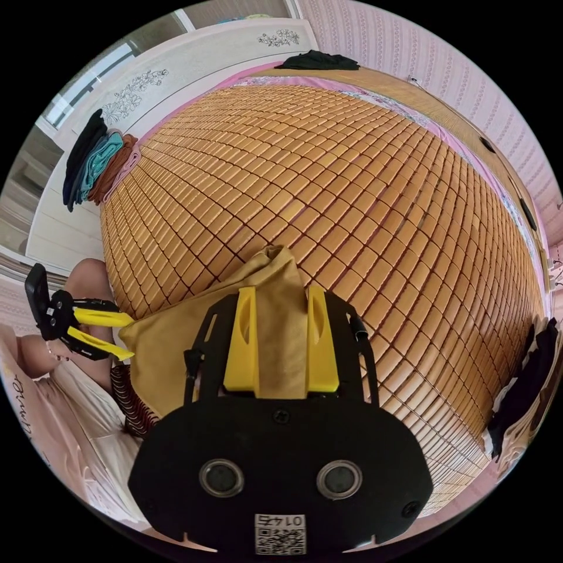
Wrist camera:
<question>Which is the more distant of point (178, 272) and point (370, 334)?</question>
<answer>Point (178, 272)</answer>
<question>Which is the more distant of point (240, 160) and point (336, 229)?</question>
<answer>Point (240, 160)</answer>
<question>i need the depth for point (342, 284)</question>
<answer>16.3 cm</answer>
<question>If I drew a straight line from point (382, 223) to point (178, 272), how long would it be?</question>
<answer>26.6 cm</answer>
